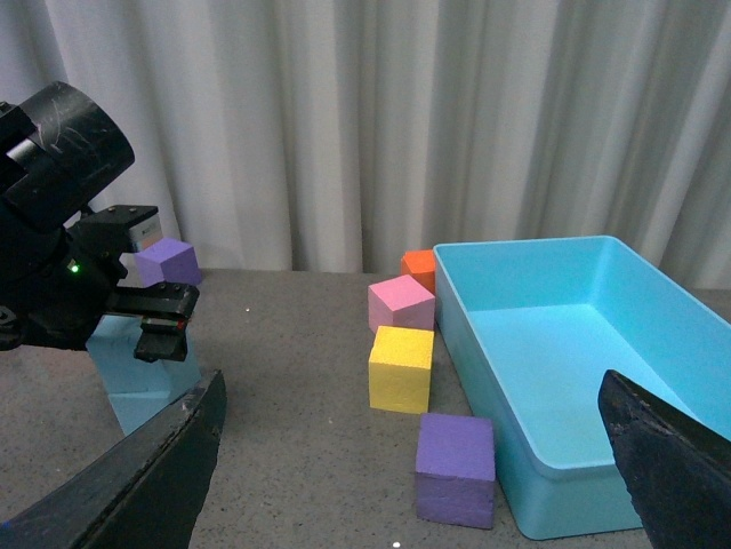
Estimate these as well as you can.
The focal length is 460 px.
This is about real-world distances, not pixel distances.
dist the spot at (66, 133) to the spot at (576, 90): 61.1 cm.
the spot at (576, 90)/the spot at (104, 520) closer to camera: The spot at (104, 520).
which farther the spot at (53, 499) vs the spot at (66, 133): The spot at (66, 133).
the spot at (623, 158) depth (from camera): 61.0 cm.
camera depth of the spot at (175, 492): 8.1 cm.
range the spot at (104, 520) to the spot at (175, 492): 1.7 cm.
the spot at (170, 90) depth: 60.4 cm.
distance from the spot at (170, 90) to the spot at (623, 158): 61.5 cm.
